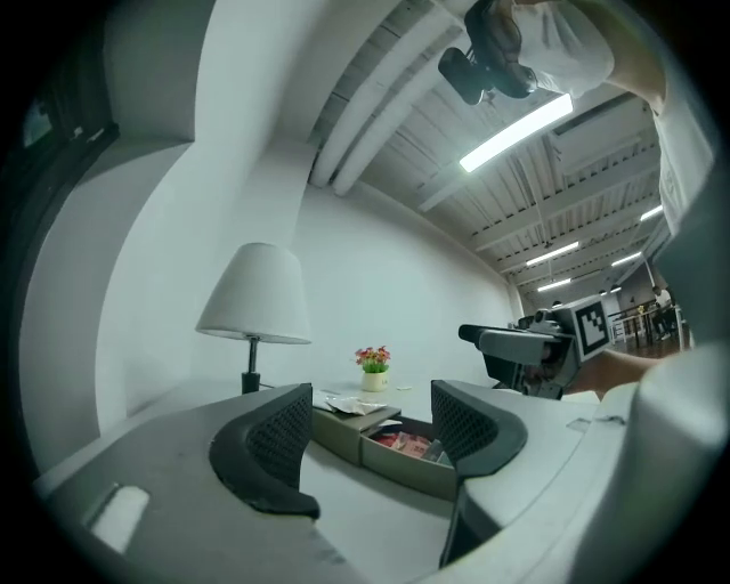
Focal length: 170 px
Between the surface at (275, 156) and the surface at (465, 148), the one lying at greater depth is the surface at (465, 148).
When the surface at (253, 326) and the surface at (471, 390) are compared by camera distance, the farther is the surface at (253, 326).
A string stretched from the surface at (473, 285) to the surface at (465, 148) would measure 219 cm.
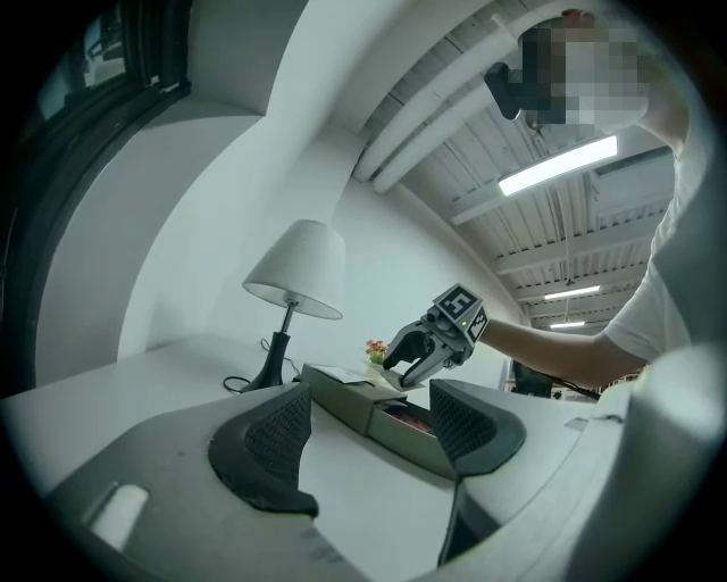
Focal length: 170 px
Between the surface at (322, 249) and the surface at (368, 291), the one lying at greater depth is the surface at (368, 291).
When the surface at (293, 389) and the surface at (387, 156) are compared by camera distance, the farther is the surface at (387, 156).
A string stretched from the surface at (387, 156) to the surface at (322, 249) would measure 156 cm.
